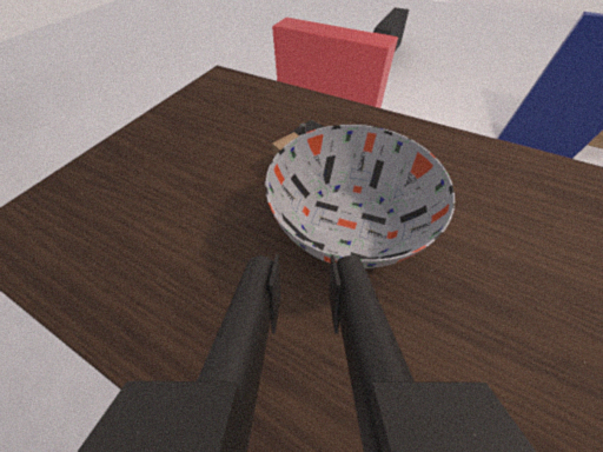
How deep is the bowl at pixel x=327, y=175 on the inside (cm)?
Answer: 7.5 centimetres
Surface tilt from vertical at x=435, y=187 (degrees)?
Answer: 19°
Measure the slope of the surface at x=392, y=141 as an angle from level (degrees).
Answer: 78°
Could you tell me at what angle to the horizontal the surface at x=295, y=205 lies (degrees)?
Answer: 55°
